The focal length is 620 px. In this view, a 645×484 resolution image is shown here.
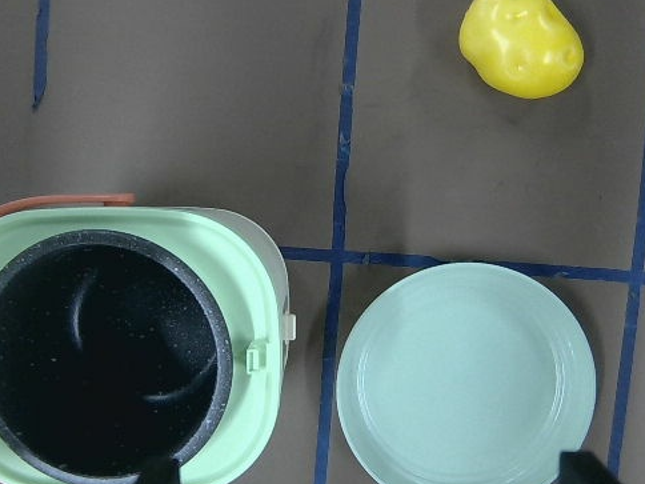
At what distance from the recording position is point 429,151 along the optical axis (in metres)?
0.482

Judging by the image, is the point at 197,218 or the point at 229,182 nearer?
the point at 197,218

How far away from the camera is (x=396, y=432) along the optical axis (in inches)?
19.34

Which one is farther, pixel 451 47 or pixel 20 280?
pixel 451 47

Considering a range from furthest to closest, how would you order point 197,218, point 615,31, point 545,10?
point 615,31 → point 545,10 → point 197,218

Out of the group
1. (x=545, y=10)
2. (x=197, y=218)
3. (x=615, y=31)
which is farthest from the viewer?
(x=615, y=31)

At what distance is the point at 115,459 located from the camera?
1.144 feet

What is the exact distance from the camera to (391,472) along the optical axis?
49.0cm

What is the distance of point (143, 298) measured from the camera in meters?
0.435

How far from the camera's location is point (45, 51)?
485 mm

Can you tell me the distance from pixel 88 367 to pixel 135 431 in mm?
64

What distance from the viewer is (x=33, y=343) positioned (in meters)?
0.374

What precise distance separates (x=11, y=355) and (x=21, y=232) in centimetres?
7.4

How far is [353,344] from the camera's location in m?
0.475

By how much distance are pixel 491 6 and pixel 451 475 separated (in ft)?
1.178

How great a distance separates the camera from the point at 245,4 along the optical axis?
0.477 meters

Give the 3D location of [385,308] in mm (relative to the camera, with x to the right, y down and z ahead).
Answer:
(49, 51, 474)

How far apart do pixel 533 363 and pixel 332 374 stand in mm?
159

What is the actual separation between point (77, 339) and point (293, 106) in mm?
234

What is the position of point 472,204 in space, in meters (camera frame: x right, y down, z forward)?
(0.118, -0.029, 0.484)

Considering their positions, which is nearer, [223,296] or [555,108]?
[223,296]

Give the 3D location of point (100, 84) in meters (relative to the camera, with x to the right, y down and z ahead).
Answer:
(-0.175, -0.124, 0.486)

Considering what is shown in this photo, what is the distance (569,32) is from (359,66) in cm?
15.3
